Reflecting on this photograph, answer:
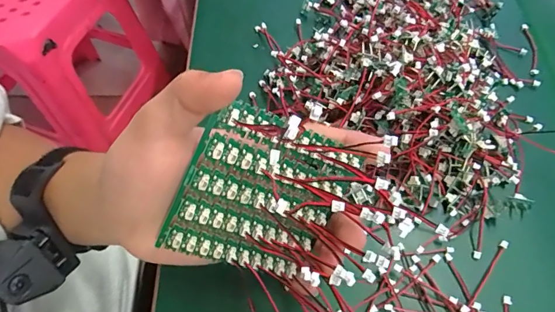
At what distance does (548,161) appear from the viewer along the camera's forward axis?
0.987 feet

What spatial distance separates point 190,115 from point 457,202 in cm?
18.9

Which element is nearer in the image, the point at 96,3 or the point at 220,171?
the point at 220,171

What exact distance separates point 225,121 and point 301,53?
16.6 centimetres

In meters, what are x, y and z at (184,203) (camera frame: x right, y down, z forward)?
(-0.046, 0.024, 0.195)

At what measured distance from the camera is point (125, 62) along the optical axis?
1263 millimetres

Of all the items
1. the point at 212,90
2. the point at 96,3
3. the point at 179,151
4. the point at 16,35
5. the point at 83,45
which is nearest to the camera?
the point at 212,90

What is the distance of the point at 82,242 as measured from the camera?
0.255 meters

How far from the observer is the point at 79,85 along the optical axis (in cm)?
84.0

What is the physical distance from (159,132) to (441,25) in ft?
0.744

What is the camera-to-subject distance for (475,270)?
24.9cm

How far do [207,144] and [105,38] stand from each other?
1.130 metres

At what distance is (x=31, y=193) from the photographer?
0.778 feet

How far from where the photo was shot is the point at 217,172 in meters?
0.191

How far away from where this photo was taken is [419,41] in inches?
10.71

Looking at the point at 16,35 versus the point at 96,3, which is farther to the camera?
the point at 96,3

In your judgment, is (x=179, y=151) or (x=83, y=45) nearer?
(x=179, y=151)

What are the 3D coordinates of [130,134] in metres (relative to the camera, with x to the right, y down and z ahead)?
(-0.069, -0.010, 0.182)

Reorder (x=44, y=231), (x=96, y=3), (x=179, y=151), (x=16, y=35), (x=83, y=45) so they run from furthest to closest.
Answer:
1. (x=83, y=45)
2. (x=96, y=3)
3. (x=16, y=35)
4. (x=44, y=231)
5. (x=179, y=151)

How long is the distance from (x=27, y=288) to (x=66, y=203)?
0.164 feet

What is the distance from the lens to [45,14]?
75.9 centimetres

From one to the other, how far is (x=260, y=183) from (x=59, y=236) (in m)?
0.142

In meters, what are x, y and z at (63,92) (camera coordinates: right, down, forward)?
(-0.433, -0.129, 0.788)
